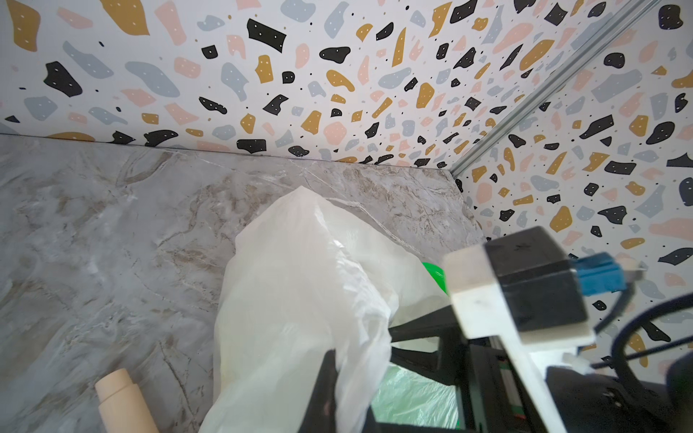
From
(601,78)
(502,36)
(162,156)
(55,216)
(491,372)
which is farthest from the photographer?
(601,78)

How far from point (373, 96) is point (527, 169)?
1.636 ft

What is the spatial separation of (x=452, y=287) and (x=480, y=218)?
0.785 m

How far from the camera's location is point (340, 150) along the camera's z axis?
0.572 m

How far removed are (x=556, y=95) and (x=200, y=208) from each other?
837mm

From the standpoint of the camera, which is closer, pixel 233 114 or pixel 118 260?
pixel 118 260

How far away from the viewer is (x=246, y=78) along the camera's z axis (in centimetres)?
36.4

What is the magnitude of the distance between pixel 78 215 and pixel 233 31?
0.294 metres

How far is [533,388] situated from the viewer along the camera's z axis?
0.103 m

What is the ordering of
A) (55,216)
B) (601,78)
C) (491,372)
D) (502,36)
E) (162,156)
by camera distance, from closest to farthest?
(491,372) < (55,216) < (162,156) < (502,36) < (601,78)

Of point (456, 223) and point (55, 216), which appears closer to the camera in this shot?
point (55, 216)

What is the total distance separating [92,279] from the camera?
28.5cm

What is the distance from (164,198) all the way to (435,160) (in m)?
0.701

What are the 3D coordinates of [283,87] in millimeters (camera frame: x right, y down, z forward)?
(-98, -211, 396)

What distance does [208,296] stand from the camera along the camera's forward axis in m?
0.330

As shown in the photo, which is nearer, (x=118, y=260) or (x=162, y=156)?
(x=118, y=260)

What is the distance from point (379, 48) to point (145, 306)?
1.583ft

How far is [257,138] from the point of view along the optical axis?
462 millimetres

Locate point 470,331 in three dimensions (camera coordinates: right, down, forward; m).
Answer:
(0.053, 0.041, 0.101)

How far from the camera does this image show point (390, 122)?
1.810ft

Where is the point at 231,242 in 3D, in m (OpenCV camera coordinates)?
(-0.172, 0.025, 0.376)

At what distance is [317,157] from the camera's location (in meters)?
0.566

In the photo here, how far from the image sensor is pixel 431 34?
407 mm
